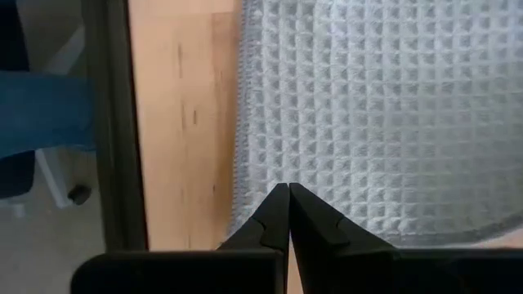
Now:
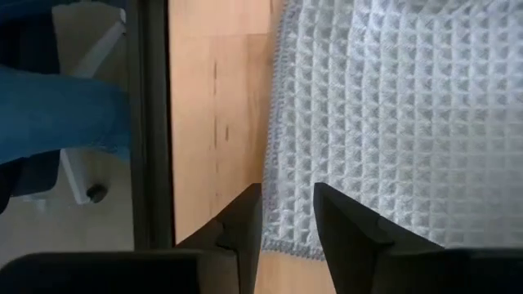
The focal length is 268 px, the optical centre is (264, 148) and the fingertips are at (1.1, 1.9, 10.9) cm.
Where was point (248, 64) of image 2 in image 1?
[213, 44]
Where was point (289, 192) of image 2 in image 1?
[262, 174]
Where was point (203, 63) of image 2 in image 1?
[167, 44]
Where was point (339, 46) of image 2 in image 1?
[305, 23]
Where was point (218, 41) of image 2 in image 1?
[182, 21]
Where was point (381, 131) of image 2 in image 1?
[350, 108]
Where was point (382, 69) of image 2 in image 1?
[349, 44]
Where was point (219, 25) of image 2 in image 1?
[182, 4]
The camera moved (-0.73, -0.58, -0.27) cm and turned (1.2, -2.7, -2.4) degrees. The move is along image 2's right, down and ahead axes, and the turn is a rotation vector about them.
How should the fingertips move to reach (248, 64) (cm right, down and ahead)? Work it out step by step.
In image 1: (213, 44)
Lens distortion: small
With the camera's turn undone = (213, 44) rotated by (-1.2, 2.7, 2.4) degrees = (231, 49)
Shift in x = 231 − 248 = -17 px
Pixels from centre = 231 − 264 = -33 px
Depth = (focal length × move right − pixels from centre × move ahead) / shift = (268 × (-0.73) − (-33) × (-0.27)) / (-17) = (-195.64 − 8.91) / (-17) = -204.55 / (-17) = 12.0 cm
Right of the camera = (x − centre x) × depth / focal length = (248 − 264) × 12.0 / 268 = -0.7 cm
Down from the camera = (y − centre y) × depth / focal length = (64 − 148) × 12.0 / 268 = -3.8 cm
From the fingertips = (right, down, depth) − fingertips = (-0.7, -3.8, 12.0) − (1.1, 1.9, 10.9) = (-1.8, -5.7, 1.1) cm
If I closed now, would that point be between the fingertips? no
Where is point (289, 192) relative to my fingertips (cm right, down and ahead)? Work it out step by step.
In image 1: (262, 174)
Lens distortion: small
With the camera's turn undone = (262, 174) rotated by (-1.2, 2.7, 2.4) degrees = (273, 180)
Shift in x = 273 − 289 = -16 px
Pixels from centre = 273 − 264 = 9 px
Depth = (focal length × move right − pixels from centre × move ahead) / shift = (268 × (-0.73) − 9 × (-0.27)) / (-16) = (-195.64 − (-2.43)) / (-16) = -193.21 / (-16) = 12.1 cm
Right of the camera = (x − centre x) × depth / focal length = (289 − 264) × 12.1 / 268 = 1.1 cm
Down from the camera = (y − centre y) × depth / focal length = (192 − 148) × 12.1 / 268 = 2.0 cm
From the fingertips = (right, down, depth) − fingertips = (1.1, 2.0, 12.1) − (1.1, 1.9, 10.9) = (0.0, 0.1, 1.2) cm
If I closed now, would that point be between the fingertips? maybe
